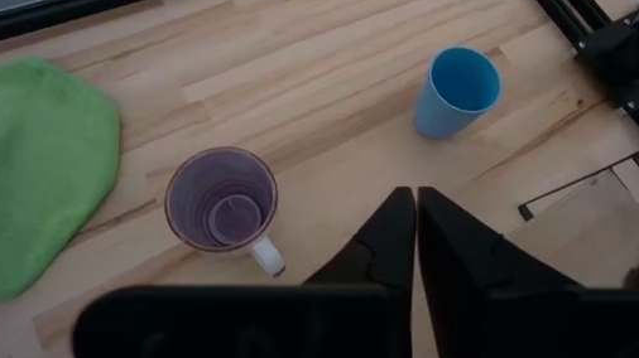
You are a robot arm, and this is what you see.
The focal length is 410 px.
- How much reach is still needed along the approach axis to get level with the purple mug seen at x=220, y=201? [cm] No need to be exact. Digits only.
= 25
- State whether the purple mug seen at x=220, y=201 appears left or right of the gripper.
= left
